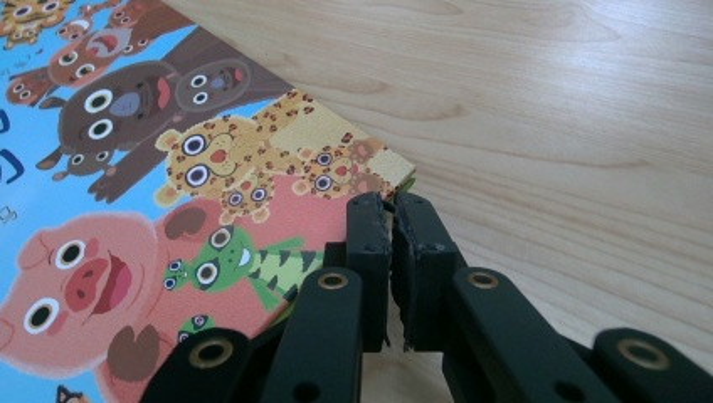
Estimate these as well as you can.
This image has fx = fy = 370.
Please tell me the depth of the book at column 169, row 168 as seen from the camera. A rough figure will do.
125 mm
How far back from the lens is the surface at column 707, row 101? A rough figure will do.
134 mm
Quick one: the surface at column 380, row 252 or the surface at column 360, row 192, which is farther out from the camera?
the surface at column 360, row 192
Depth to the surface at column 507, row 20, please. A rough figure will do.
167 mm
